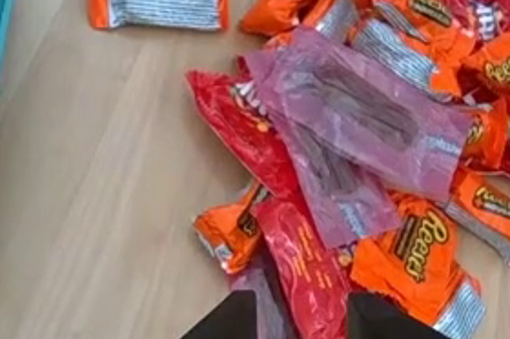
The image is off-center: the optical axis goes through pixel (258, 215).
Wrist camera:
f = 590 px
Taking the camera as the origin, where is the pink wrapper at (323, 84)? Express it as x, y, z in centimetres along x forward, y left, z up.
(31.2, -3.4, 6.9)
